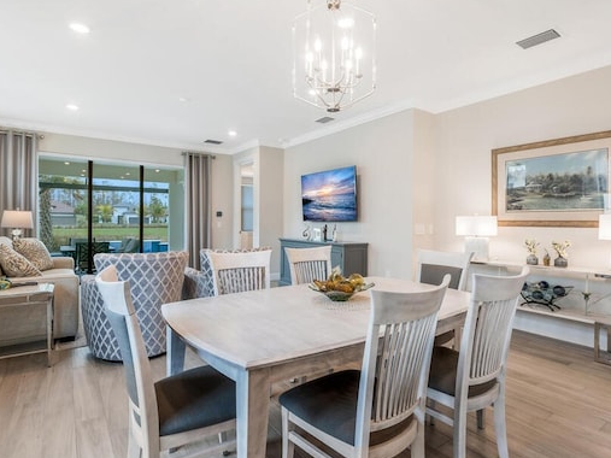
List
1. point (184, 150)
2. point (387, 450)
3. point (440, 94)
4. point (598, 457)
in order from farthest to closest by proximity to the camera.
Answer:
point (184, 150) → point (440, 94) → point (598, 457) → point (387, 450)

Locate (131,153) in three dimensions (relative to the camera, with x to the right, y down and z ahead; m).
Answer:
(-3.23, -1.41, 6.88)

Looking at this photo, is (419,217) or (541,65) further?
(419,217)

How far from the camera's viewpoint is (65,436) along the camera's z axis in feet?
7.00

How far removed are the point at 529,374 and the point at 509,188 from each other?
2039 millimetres

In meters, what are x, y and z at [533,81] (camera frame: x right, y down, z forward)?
(2.44, -1.58, 3.81)

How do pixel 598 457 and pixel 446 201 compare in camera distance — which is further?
pixel 446 201

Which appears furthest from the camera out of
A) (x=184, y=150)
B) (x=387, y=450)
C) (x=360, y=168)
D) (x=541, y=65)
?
(x=184, y=150)

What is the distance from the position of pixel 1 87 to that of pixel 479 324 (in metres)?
5.56

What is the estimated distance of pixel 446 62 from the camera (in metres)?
3.53

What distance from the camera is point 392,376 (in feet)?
4.50

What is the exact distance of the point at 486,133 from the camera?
4.27 meters

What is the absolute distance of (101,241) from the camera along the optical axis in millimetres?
7248

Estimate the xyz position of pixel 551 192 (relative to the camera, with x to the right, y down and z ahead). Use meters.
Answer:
(2.56, -0.38, 3.72)

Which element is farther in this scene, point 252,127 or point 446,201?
point 252,127

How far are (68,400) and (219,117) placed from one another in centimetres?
414

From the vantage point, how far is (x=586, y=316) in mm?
3229

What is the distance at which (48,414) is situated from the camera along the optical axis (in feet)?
7.83

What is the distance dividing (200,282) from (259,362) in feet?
7.63

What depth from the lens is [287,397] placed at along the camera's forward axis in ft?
5.33

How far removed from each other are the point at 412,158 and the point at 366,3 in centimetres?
230

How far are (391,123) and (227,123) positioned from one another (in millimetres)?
2620

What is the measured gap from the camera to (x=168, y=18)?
284 cm
